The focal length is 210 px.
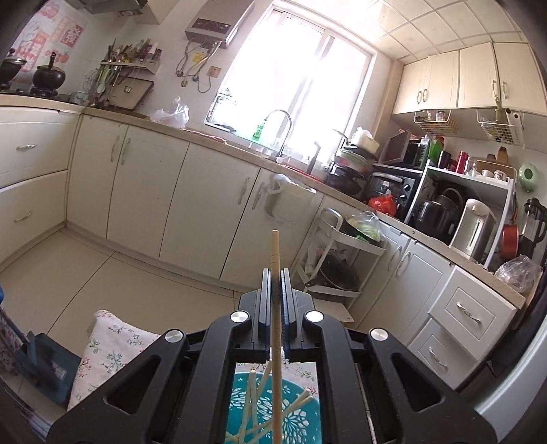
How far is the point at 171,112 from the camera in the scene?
989 mm

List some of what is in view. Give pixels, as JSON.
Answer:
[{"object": "wooden chopstick", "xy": [275, 253]}, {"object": "teal cut-out basket", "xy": [301, 423]}]

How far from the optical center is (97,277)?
29.89 inches

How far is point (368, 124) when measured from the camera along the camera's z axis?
1.54 m

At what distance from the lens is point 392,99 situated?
1434 mm

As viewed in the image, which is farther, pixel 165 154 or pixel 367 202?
pixel 367 202

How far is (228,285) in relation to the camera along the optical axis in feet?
3.90

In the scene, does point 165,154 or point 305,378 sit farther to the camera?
point 165,154

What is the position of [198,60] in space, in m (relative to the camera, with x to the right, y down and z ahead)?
(-0.550, -1.202, 1.152)

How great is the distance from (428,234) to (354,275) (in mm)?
502

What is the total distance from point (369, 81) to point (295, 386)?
2071 millimetres

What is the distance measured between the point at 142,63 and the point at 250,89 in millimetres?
884

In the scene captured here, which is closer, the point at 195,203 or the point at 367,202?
the point at 195,203

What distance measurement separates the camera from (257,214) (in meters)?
1.07

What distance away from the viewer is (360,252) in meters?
1.19

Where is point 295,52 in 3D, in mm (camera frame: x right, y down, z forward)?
(193, -1414, 1325)

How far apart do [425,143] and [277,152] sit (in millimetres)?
1086

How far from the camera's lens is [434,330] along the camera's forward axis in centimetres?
57.1
